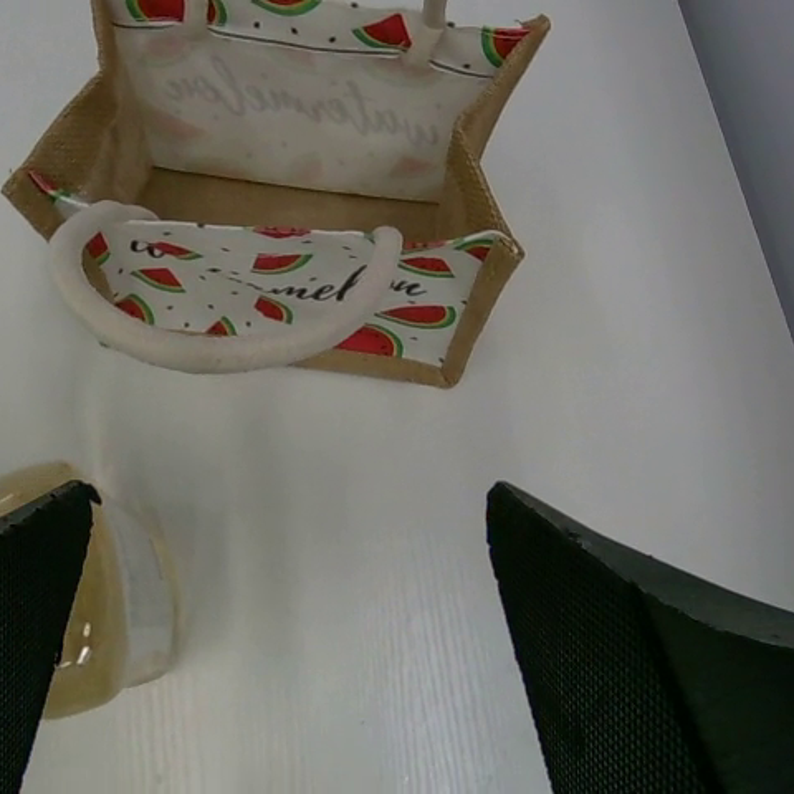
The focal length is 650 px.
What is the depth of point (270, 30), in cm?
30.6
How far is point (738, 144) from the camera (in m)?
0.49
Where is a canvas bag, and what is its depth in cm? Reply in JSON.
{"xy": [174, 136], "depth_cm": 38.5}
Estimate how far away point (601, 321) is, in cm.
41.4
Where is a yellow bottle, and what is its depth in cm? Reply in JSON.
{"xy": [119, 644], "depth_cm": 21.9}
